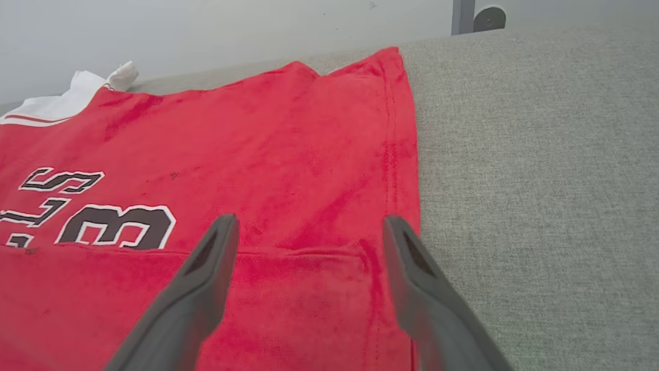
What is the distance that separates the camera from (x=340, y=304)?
173 millimetres

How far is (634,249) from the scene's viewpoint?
17.4 centimetres

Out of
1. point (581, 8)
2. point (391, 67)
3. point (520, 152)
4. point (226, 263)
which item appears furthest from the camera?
point (581, 8)

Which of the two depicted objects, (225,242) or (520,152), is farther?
(520,152)

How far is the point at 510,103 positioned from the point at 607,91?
61mm

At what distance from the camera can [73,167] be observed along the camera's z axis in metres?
0.279

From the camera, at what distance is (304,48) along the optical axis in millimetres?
534

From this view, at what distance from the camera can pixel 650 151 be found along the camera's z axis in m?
0.205

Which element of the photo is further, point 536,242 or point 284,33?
point 284,33

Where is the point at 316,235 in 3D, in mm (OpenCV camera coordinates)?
(-7, 27, 200)

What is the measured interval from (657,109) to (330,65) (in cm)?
22.5

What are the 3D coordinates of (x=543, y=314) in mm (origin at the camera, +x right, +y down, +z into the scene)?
(90, 55, 163)

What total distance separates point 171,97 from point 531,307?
306mm

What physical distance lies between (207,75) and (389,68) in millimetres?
195

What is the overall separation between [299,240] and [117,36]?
0.526m

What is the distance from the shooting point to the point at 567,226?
0.185 meters

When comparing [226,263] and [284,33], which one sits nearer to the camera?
[226,263]

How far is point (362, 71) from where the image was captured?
293 millimetres

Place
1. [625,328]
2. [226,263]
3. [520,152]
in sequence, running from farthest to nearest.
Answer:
1. [520,152]
2. [625,328]
3. [226,263]

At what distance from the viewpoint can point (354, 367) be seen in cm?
15.5

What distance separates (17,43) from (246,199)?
2.041ft

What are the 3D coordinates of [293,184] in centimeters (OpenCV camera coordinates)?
(-2.2, -0.1, 22.5)

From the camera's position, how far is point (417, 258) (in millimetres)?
94
